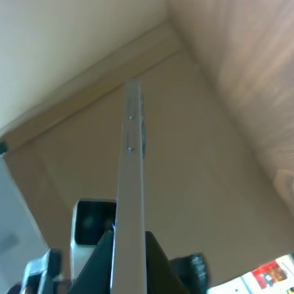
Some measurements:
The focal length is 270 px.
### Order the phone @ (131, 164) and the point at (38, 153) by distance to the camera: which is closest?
the phone @ (131, 164)

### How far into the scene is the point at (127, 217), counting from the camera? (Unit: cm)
I'd estimate 7.4 centimetres.

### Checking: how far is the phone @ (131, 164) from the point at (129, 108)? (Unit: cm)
About 4.0 centimetres.

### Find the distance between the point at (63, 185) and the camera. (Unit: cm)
That's 89.4 centimetres.

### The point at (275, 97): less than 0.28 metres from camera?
nope

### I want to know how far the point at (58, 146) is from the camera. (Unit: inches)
I'd estimate 36.1 inches.

